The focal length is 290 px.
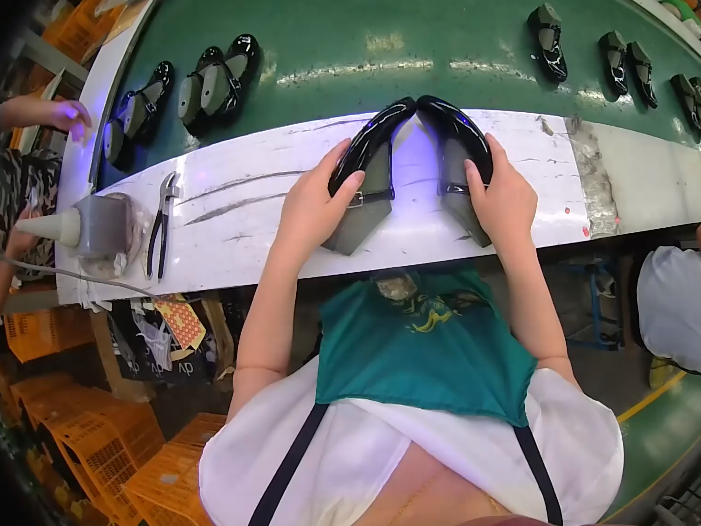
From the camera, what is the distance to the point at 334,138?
412 mm

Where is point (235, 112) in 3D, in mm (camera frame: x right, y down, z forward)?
(-237, -289, 471)

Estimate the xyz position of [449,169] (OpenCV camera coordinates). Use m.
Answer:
(0.131, -0.128, 0.354)

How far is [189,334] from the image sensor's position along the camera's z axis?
56.4cm

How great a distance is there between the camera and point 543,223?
37.7 cm

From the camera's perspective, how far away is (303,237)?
32.1cm

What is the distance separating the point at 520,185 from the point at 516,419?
0.269 meters

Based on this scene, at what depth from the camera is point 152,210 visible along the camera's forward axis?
429 mm

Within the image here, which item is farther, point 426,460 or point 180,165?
point 180,165

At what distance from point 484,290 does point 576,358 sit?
2.383ft

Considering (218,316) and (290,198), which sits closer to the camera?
(290,198)

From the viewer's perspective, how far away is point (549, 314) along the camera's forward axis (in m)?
0.315

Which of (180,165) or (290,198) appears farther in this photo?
(180,165)

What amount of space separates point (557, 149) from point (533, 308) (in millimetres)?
301

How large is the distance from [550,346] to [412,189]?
12.19 inches

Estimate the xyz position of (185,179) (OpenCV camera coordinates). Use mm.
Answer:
(-305, -146, 439)

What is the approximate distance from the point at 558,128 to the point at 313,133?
0.442 meters

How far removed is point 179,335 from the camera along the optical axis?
569 mm

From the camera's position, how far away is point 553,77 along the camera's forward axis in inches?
16.83

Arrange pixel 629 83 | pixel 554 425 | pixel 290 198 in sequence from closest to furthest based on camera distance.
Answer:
pixel 554 425 < pixel 290 198 < pixel 629 83

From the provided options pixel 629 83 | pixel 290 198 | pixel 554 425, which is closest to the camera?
pixel 554 425

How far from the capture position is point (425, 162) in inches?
15.89

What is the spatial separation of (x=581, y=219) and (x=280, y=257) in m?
0.488
